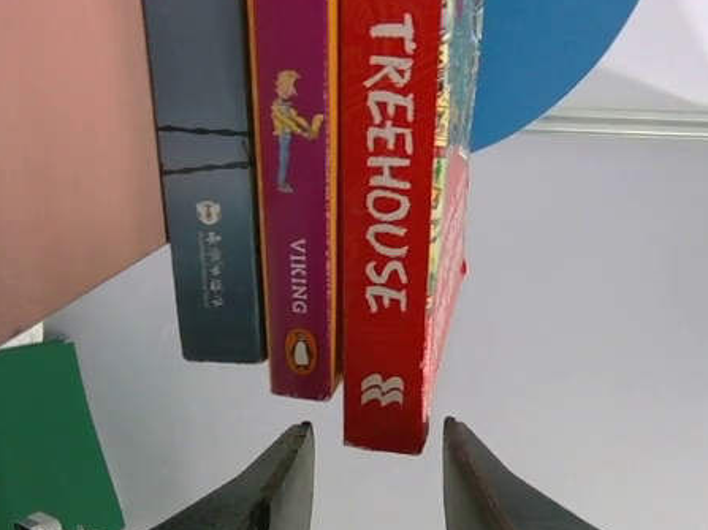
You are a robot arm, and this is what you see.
Query: After turning the printed photo 360 degrees, which side of the purple book at (290, 5) is the red book at (411, 29) on, left or right? Format: JSON
Result: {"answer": "right"}
Query: Should I advise someone starting from the red book at (411, 29) to search to the right in the image for the purple book at (290, 5)? Format: JSON
Result: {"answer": "no"}
